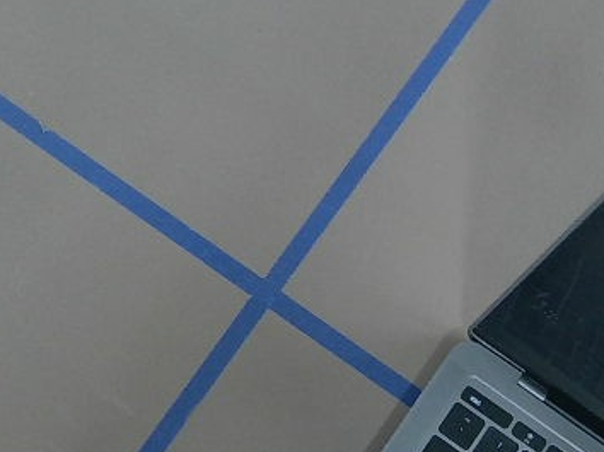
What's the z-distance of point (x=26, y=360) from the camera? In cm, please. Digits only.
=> 38.1
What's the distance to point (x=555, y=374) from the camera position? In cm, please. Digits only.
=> 35.2
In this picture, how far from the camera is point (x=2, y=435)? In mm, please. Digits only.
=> 375
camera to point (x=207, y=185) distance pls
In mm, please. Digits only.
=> 395
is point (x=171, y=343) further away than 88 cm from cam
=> No
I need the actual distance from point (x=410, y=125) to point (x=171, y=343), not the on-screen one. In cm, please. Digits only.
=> 15.8
